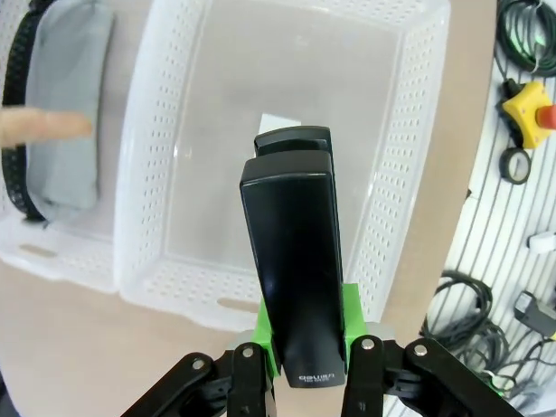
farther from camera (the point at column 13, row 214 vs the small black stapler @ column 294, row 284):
point at column 13, row 214
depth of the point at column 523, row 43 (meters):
0.37
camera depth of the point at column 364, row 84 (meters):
0.28
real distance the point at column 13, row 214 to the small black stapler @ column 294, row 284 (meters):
0.36
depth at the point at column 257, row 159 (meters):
0.10
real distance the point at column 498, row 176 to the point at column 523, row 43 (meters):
0.23
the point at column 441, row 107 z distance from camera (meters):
0.28
